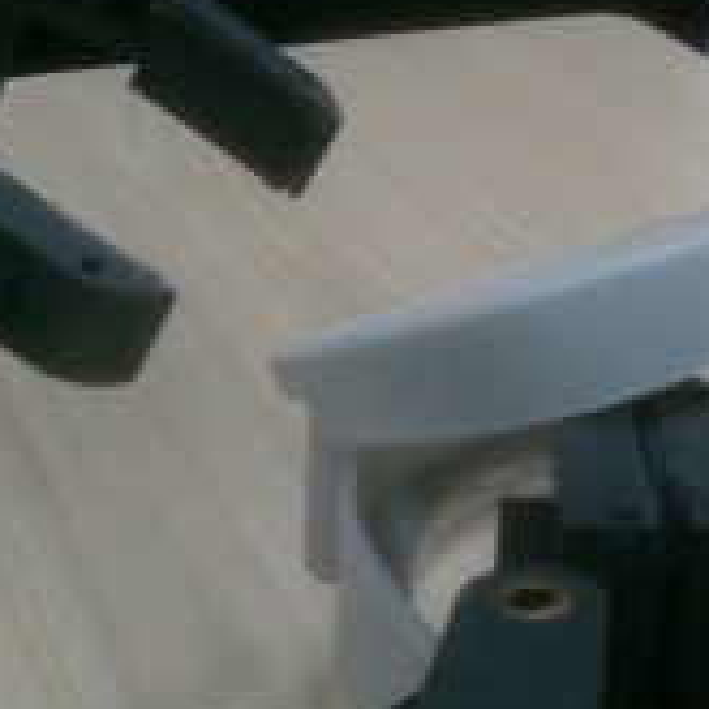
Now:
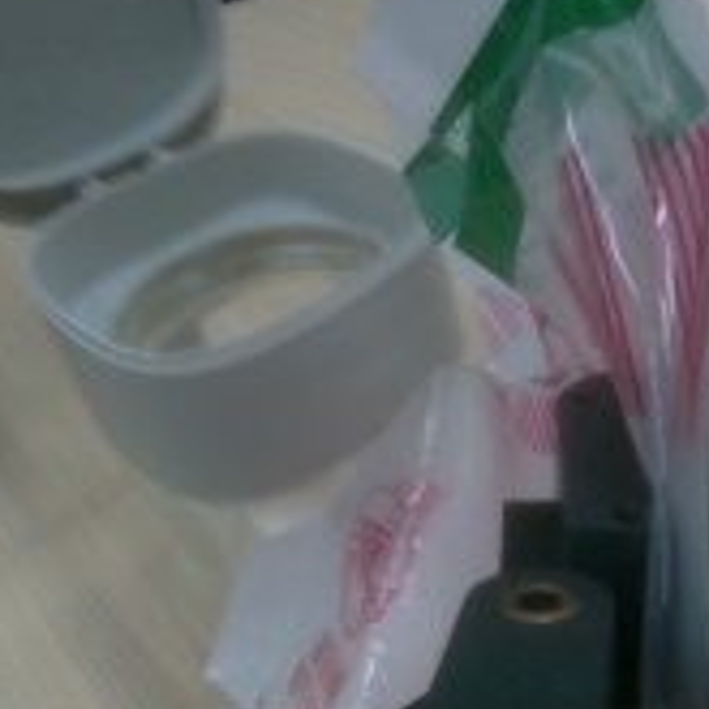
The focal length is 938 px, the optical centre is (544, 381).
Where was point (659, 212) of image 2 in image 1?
out of view
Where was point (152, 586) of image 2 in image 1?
out of view
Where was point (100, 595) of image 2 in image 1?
out of view
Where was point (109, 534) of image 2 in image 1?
out of view
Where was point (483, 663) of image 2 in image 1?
on the gripper
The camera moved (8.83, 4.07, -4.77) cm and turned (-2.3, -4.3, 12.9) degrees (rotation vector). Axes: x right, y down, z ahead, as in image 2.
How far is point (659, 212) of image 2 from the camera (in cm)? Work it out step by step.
Match in image 1: out of view, so can't triangulate
Depth by eye ~ 9.6 cm
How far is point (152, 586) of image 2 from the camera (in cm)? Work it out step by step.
Match in image 1: out of view, so can't triangulate
Depth by eye ~ 25.1 cm
